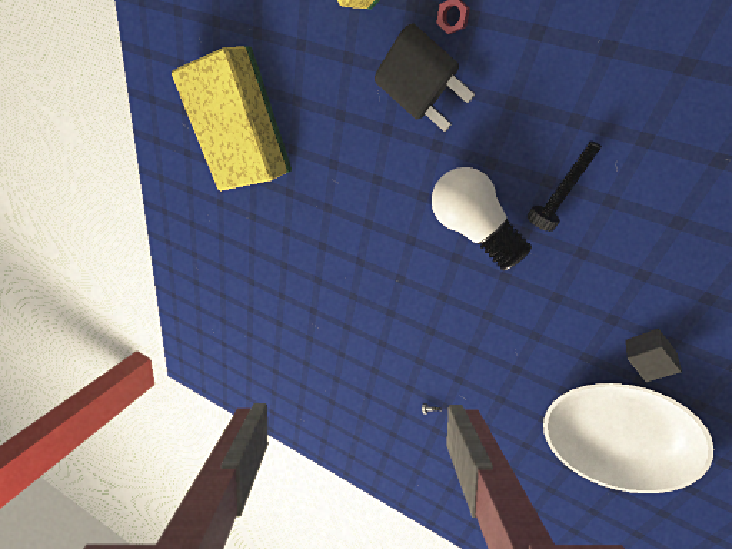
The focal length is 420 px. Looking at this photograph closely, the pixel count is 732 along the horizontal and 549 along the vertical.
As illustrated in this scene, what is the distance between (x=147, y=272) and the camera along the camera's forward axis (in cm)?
171.1

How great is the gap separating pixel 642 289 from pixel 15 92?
206.8 cm

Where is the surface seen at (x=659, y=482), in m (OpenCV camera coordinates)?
(0.222, 0.157, 0.316)

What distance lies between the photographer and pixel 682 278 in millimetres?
260

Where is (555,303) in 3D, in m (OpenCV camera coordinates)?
(0.137, 0.021, 0.304)

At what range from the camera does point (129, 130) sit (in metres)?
1.378

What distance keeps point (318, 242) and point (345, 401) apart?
0.190 meters

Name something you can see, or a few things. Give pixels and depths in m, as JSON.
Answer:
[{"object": "bulb", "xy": [478, 215], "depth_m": 0.261}, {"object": "bolt", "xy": [559, 195], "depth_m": 0.257}, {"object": "charger", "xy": [419, 75], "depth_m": 0.254}, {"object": "sponge", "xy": [232, 117], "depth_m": 0.317}, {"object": "nut", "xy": [445, 10], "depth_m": 0.245}, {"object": "bowl", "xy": [628, 438], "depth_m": 0.324}]

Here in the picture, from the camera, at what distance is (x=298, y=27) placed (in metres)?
0.293

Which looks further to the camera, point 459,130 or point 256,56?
point 256,56

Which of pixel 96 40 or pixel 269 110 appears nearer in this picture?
pixel 269 110

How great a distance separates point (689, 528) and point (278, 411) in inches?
16.59

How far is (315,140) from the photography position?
0.328 metres

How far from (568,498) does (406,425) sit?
0.524 feet

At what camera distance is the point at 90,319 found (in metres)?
2.132

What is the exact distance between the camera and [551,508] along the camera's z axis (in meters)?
0.400

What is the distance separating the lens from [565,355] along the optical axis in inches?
12.57

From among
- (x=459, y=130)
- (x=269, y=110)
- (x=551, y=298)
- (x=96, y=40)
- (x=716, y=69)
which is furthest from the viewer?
(x=96, y=40)
